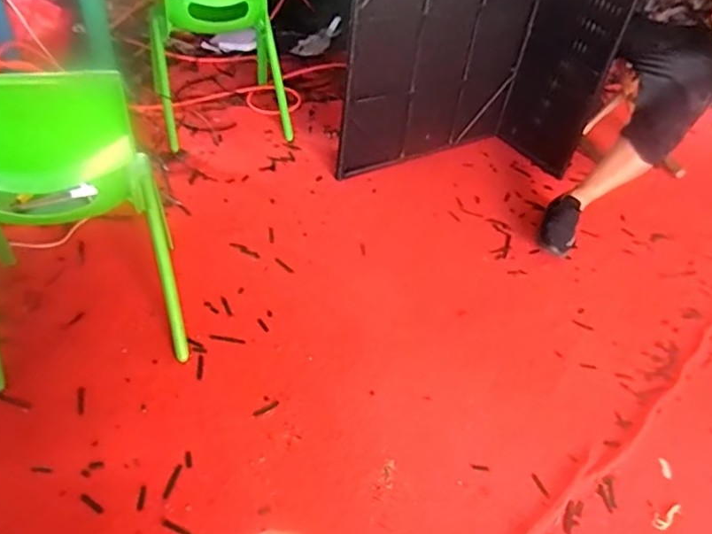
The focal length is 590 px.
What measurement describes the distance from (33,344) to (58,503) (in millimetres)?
348

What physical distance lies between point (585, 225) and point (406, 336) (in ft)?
2.200

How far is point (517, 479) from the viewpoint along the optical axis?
3.244 feet

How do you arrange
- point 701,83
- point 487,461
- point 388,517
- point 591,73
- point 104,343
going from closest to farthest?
1. point 388,517
2. point 487,461
3. point 104,343
4. point 701,83
5. point 591,73

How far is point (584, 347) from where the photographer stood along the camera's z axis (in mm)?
1259

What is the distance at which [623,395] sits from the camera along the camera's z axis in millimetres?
1159

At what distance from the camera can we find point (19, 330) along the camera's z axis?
3.722ft

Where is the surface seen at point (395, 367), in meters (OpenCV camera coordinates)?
(0.080, 0.207, 1.173)

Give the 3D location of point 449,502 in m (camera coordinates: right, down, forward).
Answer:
(0.156, 0.394, 0.943)

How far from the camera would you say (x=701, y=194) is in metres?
1.762

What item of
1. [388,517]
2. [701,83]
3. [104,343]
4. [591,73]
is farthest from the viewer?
[591,73]

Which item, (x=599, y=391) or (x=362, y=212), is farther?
(x=362, y=212)

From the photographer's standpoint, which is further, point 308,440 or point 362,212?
point 362,212

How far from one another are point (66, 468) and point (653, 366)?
3.785ft

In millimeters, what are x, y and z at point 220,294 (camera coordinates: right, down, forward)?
(-291, 63, 1266)

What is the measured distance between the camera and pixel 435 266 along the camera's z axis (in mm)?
1412

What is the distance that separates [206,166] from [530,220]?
89.0 centimetres

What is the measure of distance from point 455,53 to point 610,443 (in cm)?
108.4

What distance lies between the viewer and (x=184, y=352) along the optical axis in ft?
3.652

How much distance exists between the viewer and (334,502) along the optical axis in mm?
925

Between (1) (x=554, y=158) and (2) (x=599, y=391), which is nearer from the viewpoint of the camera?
(2) (x=599, y=391)

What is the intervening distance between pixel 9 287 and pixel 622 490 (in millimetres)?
1254

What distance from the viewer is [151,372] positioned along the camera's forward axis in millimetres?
1097
